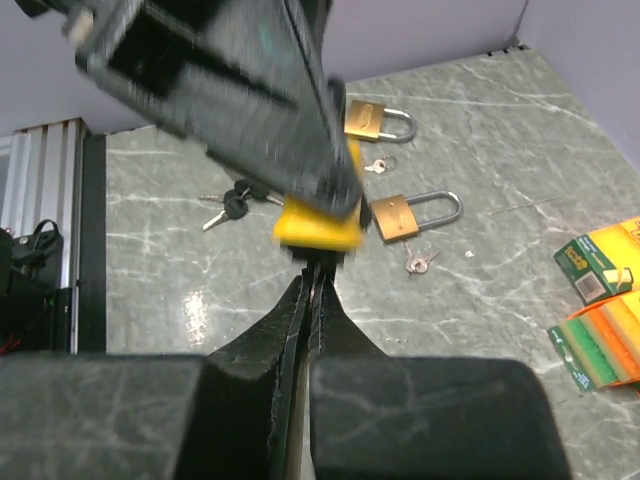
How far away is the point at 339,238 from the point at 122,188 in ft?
1.660

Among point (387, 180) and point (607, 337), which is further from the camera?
point (387, 180)

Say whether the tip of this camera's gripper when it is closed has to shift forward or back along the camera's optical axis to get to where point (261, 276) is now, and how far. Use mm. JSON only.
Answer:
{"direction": "forward", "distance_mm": 319}

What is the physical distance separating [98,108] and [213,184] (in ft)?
0.764

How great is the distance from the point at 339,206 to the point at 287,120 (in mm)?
30

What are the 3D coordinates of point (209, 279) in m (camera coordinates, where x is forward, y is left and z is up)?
(0.468, 0.140, -0.050)

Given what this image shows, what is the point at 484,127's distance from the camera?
22.56 inches

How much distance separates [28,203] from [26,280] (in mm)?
152

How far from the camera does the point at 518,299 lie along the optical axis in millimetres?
448

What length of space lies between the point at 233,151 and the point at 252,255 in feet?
1.229

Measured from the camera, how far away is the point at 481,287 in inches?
17.94

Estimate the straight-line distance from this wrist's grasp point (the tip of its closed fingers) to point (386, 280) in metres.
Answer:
0.324

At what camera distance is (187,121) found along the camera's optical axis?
0.373 ft

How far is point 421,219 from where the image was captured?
50.1 centimetres

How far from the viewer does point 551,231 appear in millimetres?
489

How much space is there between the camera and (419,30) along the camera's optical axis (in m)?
0.617

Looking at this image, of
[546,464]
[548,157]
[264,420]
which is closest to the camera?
[546,464]

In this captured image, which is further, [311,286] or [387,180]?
[387,180]

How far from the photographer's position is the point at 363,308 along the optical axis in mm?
447

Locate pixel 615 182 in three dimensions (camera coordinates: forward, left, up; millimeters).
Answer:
(523, -387, 74)

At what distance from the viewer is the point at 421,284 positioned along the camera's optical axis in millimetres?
459

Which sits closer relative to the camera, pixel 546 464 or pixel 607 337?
pixel 546 464

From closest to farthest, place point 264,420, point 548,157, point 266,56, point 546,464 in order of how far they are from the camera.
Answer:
1. point 546,464
2. point 264,420
3. point 266,56
4. point 548,157

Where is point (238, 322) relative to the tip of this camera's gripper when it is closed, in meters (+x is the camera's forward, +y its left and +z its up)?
(0.293, 0.095, -0.077)

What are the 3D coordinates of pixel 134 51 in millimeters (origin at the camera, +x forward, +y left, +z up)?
(111, 55, 53)

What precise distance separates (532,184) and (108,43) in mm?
535

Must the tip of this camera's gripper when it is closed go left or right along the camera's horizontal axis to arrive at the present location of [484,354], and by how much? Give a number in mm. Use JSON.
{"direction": "right", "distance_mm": 174}
